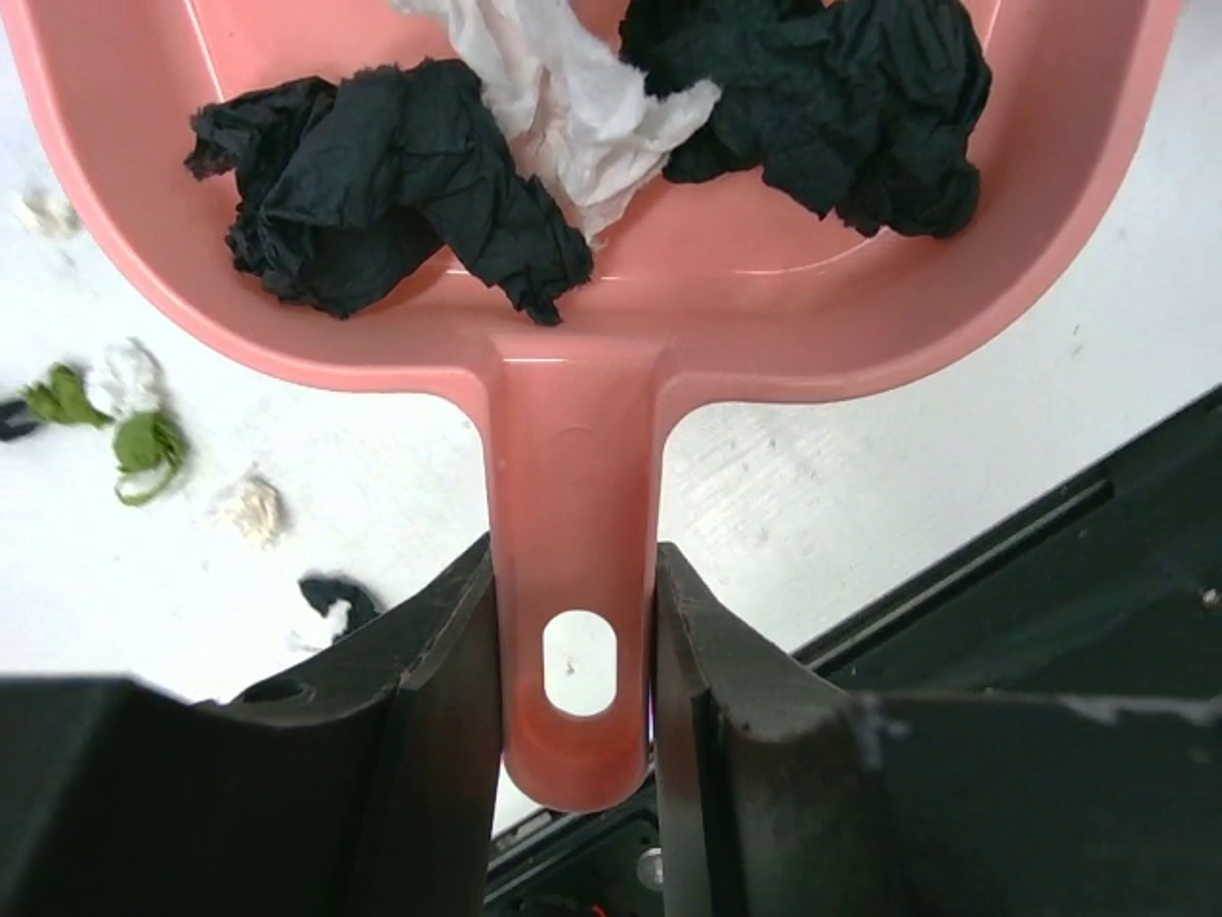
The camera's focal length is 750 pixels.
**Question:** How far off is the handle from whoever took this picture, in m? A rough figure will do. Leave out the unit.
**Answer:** 0.11

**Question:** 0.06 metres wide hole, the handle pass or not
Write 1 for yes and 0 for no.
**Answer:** 1

